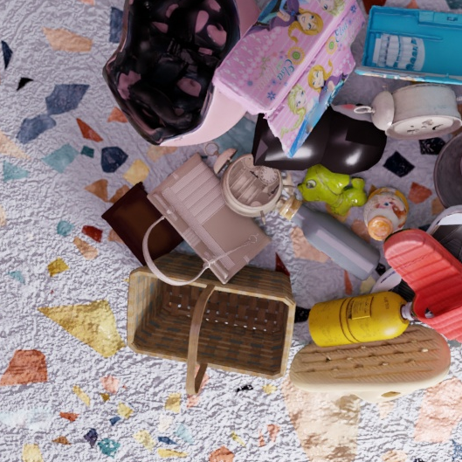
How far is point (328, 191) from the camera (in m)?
1.168
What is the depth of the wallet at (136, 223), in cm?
126.3
